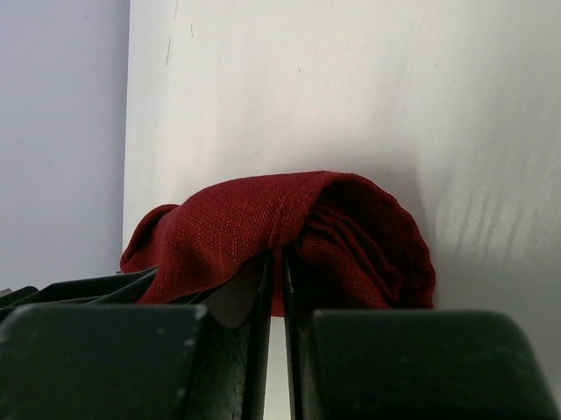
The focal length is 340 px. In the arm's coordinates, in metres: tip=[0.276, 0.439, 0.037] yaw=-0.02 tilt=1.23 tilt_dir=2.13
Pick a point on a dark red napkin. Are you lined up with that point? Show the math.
Dark red napkin: at (344, 223)
Spot straight below the gripper: (275, 250)
Error right in the image ≈ 0.040 m
Error up in the image ≈ 0.013 m
Image right, in the arm's axes = (cos(yaw), sin(yaw)) = (cos(-0.02), sin(-0.02)) = (1.000, -0.020)
Image up, in the arm's axes = (-sin(yaw), cos(yaw)) = (0.020, 1.000)
Move = error right × image right + error up × image up = 0.040 × (1.000, -0.020) + 0.013 × (0.020, 1.000) = (0.040, 0.012) m
Target = tip + move = (0.276, 0.439) + (0.040, 0.012) = (0.316, 0.451) m
Length of the move = √(0.040² + 0.012²) = 0.042 m
Lined up (within 0.02 m)? 0.042 ≥ 0.02, so no
